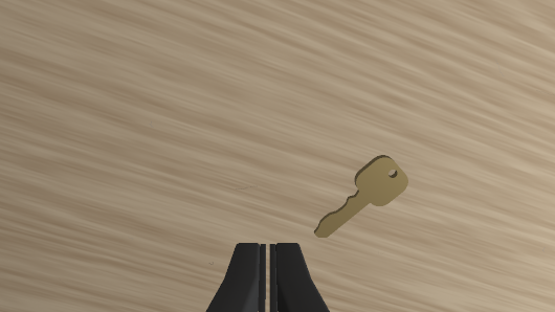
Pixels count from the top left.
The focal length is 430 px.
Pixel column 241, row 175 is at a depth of 7.5 inches.
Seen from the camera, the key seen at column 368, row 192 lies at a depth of 7.6 inches.
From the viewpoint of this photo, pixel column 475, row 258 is 8.3 inches away.
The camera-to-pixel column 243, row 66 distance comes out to 6.9 inches.
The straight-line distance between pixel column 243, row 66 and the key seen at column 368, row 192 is 3.0 inches.
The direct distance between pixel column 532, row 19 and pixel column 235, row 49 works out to 4.8 inches.
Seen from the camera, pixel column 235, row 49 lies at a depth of 6.8 inches.
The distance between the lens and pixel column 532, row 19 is 6.9 inches.
